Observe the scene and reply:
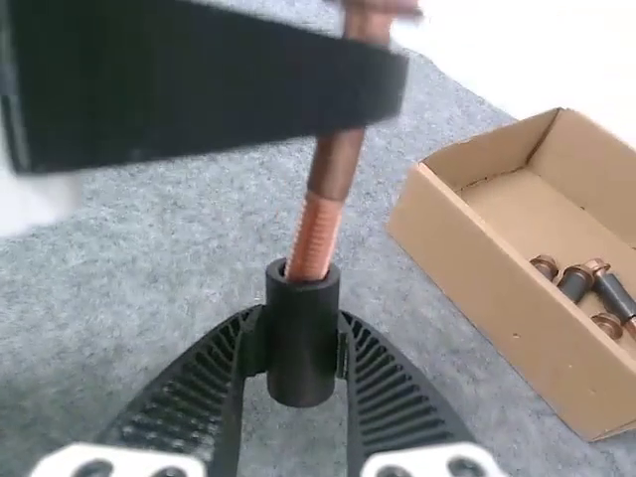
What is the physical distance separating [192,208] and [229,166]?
0.05 metres

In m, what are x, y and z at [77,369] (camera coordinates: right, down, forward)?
(-0.133, 0.069, 0.239)

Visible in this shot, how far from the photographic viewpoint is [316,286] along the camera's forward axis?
4.31 inches

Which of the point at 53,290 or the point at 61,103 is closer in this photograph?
the point at 61,103

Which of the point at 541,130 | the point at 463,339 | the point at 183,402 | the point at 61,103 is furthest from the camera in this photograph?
the point at 541,130

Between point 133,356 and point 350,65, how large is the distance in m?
0.22

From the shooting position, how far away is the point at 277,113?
7.2 cm

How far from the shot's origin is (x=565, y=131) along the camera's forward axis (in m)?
0.39

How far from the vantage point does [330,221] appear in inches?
4.21

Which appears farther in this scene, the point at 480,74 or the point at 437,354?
the point at 480,74

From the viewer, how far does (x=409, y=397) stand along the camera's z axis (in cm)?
9.1

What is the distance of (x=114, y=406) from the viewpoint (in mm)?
232

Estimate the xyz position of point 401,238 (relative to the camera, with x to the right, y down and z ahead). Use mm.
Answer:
(56, 0, 334)

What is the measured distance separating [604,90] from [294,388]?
1.439ft

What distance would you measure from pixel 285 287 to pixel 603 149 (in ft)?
1.20

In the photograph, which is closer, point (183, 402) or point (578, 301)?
point (183, 402)

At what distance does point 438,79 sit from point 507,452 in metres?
0.39

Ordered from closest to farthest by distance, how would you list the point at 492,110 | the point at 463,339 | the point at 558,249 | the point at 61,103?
the point at 61,103 < the point at 463,339 < the point at 558,249 < the point at 492,110

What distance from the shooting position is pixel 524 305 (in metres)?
0.27

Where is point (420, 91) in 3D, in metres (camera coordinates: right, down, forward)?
(0.100, -0.157, 0.481)

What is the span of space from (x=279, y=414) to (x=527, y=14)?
0.43m

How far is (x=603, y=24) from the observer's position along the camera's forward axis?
39.6 cm

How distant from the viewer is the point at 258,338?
11.7cm
